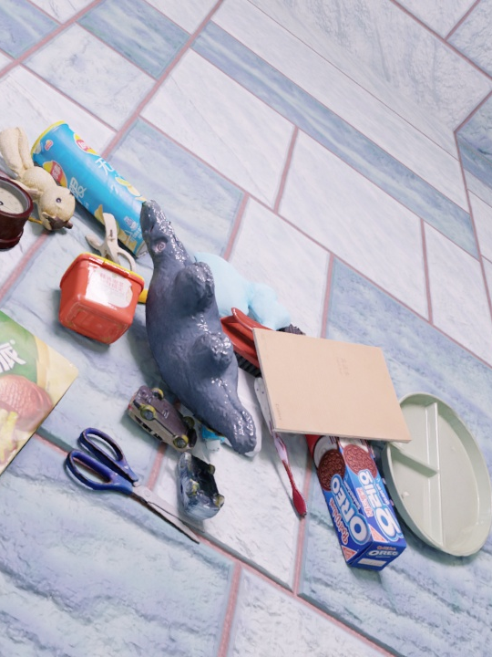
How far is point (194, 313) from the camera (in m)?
0.953
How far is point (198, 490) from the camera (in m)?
0.891
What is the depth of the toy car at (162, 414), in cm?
94.6
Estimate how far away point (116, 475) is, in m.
0.856
